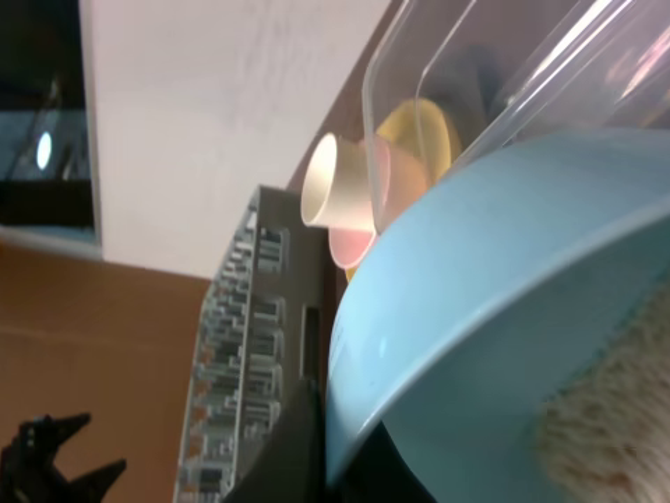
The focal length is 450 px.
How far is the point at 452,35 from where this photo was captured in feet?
0.861

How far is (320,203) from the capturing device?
15.53 inches

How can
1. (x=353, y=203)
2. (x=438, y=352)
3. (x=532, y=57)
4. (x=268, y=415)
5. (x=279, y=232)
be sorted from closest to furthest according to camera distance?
1. (x=438, y=352)
2. (x=532, y=57)
3. (x=353, y=203)
4. (x=268, y=415)
5. (x=279, y=232)

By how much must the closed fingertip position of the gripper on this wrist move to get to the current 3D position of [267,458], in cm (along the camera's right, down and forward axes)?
(-0.6, -0.6, -3.3)

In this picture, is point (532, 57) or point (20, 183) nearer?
point (532, 57)

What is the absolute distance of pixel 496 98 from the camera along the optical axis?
1.007 ft

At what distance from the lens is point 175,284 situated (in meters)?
1.276

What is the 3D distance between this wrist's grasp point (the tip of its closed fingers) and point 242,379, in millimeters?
408

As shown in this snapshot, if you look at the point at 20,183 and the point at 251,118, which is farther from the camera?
the point at 20,183

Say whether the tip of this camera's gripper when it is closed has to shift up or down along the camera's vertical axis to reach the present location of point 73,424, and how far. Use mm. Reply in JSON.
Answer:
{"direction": "down", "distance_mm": 169}

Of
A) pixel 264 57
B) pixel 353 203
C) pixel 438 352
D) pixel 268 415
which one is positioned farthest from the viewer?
pixel 264 57

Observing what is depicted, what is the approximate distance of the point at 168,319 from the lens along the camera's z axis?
123.7 centimetres

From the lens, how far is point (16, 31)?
750 millimetres

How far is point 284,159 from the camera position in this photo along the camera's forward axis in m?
0.826

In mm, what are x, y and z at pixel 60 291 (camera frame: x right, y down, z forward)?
(-752, 109, 1210)

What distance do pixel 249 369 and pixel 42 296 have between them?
99.7 centimetres

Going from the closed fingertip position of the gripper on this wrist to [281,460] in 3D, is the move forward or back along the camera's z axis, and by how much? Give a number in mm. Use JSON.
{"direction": "back", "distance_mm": 34}

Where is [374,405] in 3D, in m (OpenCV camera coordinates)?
(0.006, 0.022, 0.064)

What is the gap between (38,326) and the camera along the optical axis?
3.825ft

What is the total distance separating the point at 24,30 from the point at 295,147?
19.68 inches

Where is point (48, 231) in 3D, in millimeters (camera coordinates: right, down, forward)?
(-826, -58, 1269)

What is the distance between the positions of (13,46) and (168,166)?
332mm

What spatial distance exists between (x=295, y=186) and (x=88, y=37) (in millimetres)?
390

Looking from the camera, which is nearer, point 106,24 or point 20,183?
point 106,24

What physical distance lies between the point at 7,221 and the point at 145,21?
3.154 feet

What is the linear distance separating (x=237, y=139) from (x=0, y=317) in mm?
888

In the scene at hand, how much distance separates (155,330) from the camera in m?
1.220
